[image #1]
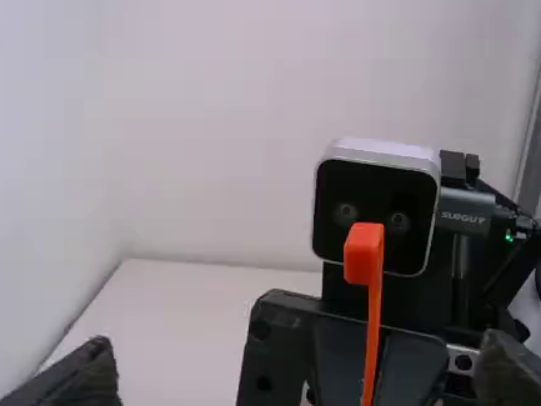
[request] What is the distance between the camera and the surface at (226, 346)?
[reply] 79.1 centimetres
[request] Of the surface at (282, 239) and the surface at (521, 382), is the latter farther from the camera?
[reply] no
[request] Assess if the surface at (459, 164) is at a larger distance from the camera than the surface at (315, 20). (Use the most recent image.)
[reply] no
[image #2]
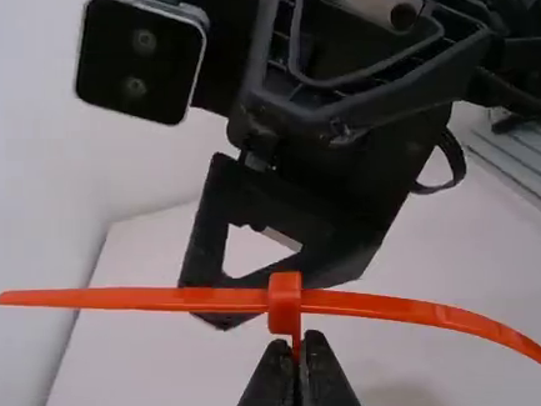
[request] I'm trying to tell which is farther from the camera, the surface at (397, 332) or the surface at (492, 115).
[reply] the surface at (492, 115)
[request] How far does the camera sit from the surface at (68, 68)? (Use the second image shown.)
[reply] 82.3 centimetres
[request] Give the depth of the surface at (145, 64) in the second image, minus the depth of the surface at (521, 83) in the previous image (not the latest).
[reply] -67.1 centimetres
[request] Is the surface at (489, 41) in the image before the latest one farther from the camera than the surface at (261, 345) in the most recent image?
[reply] yes
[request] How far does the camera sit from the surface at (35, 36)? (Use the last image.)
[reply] 79.4 centimetres
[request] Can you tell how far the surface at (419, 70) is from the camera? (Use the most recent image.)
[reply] 11.2 centimetres
